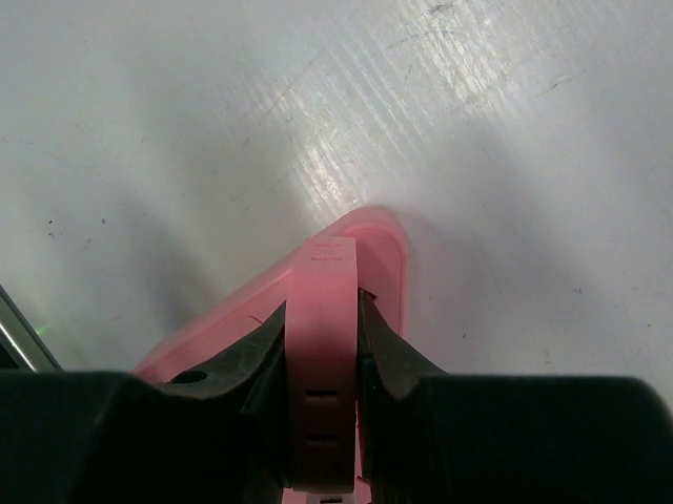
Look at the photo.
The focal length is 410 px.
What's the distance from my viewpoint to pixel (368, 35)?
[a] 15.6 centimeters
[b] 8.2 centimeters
a
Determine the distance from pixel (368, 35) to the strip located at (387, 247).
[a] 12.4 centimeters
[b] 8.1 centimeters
b
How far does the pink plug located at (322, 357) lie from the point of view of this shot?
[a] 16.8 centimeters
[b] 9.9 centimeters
b
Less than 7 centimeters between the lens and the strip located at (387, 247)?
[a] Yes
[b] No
b
